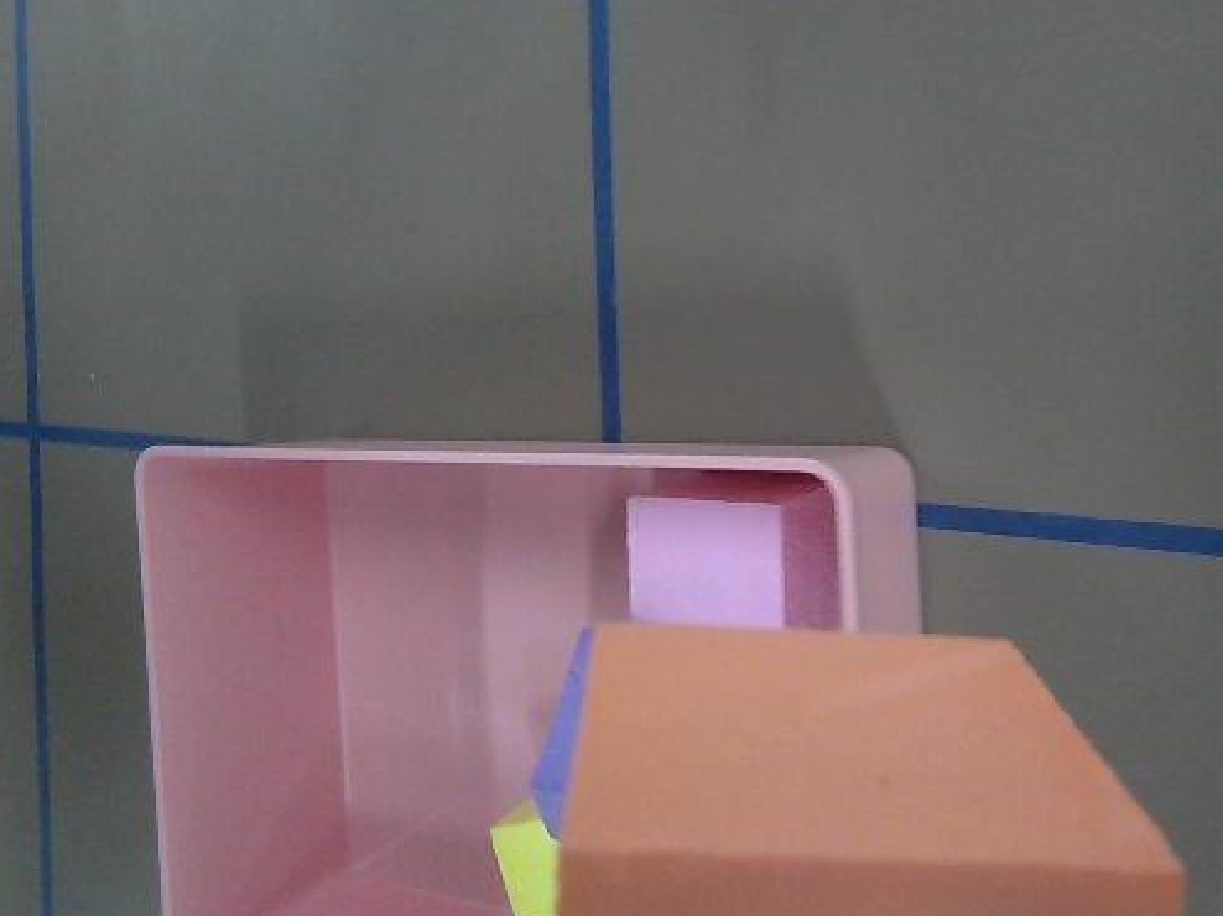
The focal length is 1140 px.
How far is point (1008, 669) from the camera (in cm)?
16.2
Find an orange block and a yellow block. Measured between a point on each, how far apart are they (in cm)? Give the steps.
Orange block: pixel (788, 788), depth ≈ 13.3 cm
Yellow block: pixel (526, 850), depth ≈ 45.2 cm
Gap across the image ≈ 17.0 cm
Depth gap = 45.2 - 13.3 = 31.9 cm
Total distance = √(gap across the image² + depth gap²) = √(17.0² + 31.9²) = 36.1 cm
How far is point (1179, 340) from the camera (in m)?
0.40
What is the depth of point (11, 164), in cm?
68.7
